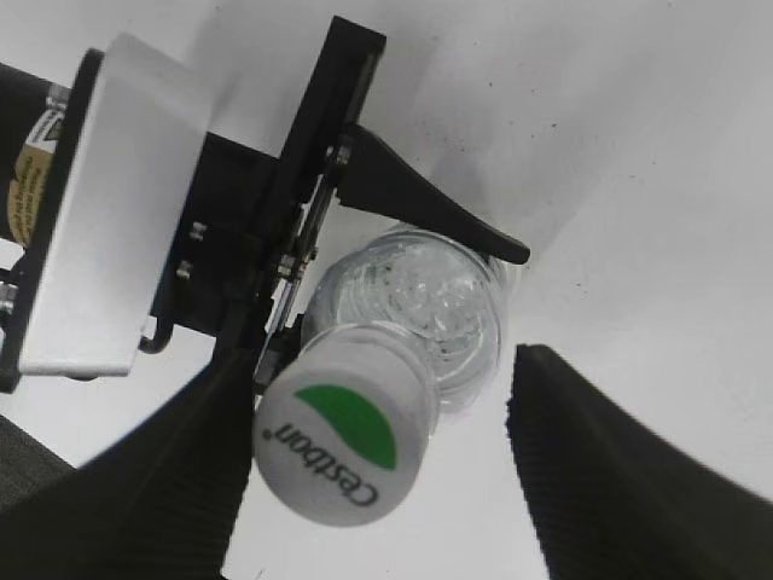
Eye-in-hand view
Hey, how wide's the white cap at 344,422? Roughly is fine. 3 cm
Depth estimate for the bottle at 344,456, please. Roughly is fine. 10 cm
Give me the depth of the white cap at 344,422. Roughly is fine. 10 cm
